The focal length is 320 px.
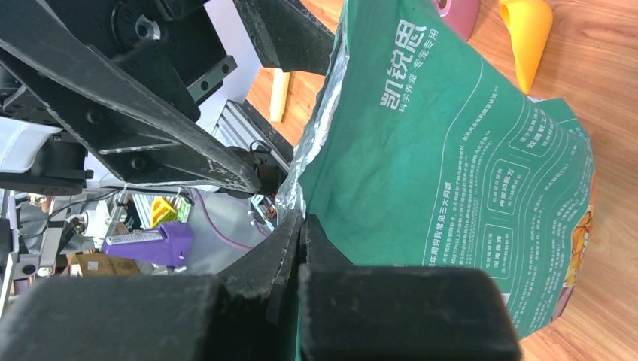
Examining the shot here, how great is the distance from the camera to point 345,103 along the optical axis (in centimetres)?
13.6

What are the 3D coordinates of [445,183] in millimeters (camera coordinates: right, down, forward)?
(68, 2, 169)

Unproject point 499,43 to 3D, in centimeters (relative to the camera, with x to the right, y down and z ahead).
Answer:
(24.4, -18.0, 42.5)

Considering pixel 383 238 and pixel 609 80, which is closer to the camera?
pixel 383 238

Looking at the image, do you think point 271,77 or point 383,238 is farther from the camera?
point 271,77

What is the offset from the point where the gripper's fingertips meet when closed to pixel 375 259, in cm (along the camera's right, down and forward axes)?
(3.5, 2.2, 1.0)

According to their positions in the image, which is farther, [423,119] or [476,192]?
[476,192]

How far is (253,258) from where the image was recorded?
9.2 cm

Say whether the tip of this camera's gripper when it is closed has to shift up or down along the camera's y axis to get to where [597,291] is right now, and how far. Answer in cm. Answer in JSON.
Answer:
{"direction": "down", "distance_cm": 9.9}

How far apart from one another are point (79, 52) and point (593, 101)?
0.460m

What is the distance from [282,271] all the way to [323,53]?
0.138m

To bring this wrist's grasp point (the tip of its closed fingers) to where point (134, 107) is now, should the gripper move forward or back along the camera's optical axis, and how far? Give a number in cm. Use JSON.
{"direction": "back", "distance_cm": 2.5}

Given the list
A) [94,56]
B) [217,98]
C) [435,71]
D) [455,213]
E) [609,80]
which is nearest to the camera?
[94,56]

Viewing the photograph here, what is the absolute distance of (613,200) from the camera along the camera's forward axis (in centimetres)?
33.2

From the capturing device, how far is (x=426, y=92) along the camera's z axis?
6.07 inches

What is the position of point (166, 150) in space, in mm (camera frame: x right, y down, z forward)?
(-70, -13, 151)

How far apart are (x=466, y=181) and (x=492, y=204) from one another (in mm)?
27

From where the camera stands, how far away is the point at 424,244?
17.0 centimetres

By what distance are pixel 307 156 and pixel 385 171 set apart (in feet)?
0.144

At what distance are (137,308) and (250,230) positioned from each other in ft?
2.347

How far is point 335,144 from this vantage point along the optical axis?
138 millimetres

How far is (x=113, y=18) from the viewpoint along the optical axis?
156mm

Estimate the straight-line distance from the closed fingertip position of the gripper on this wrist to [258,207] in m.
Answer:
0.582

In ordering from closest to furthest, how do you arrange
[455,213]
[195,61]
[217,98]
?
1. [455,213]
2. [195,61]
3. [217,98]

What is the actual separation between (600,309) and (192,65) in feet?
1.448

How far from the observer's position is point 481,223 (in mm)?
183

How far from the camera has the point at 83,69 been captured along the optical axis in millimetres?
121
